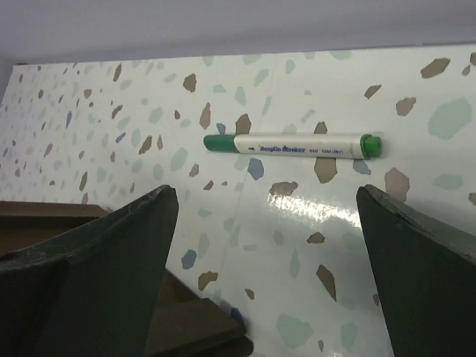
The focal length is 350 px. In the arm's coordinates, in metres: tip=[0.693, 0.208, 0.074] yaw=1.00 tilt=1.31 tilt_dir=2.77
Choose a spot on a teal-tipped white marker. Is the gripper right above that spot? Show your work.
Teal-tipped white marker: pixel (348, 146)
Spot straight below the gripper: (322, 211)
Gap right in the picture ≈ 0.021 m
Gap up in the picture ≈ 0.032 m
Picture right, in the arm's axes = (cos(yaw), sin(yaw)) = (cos(1.00), sin(1.00)) = (0.540, 0.841)
Picture up, in the arm's axes = (-sin(yaw), cos(yaw)) = (-0.841, 0.540)
Move = gap right · picture right + gap up · picture up = 0.021 · (0.540, 0.841) + 0.032 · (-0.841, 0.540) = (-0.016, 0.035) m
Goal = tip + move = (0.693, 0.208) + (-0.016, 0.035) = (0.677, 0.243) m
Distance to move = √((-0.016)² + 0.035²) = 0.038 m
Lined up (within 0.02 m)? 0.038 ≥ 0.02, so no
